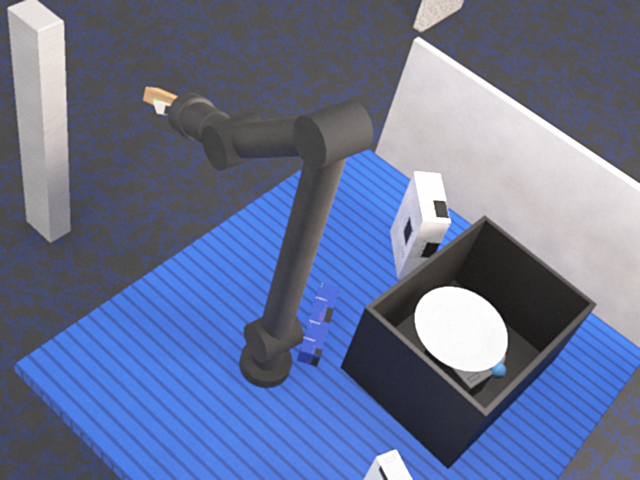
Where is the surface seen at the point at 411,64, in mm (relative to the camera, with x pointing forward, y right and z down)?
(2266, 245, -469)

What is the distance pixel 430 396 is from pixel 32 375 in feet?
2.50

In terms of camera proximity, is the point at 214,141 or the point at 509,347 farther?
the point at 509,347

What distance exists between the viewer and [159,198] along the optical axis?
304.6 cm

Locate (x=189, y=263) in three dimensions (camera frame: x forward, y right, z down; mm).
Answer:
(1877, -289, 52)

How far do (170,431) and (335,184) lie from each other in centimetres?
62.6

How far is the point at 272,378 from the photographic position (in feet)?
5.54

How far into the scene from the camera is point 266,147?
1.35 metres

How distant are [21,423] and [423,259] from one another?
4.184 ft

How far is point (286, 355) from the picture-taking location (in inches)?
68.16

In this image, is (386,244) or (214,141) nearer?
(214,141)

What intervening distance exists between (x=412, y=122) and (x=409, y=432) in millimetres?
976

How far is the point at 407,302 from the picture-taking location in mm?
1800

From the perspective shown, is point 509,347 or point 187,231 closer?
point 509,347

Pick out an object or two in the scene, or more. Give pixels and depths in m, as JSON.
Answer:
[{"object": "box", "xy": [419, 222], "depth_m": 1.839}]

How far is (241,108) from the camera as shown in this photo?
3.44 metres

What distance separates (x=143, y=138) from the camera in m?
3.22

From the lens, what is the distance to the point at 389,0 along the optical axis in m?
4.17
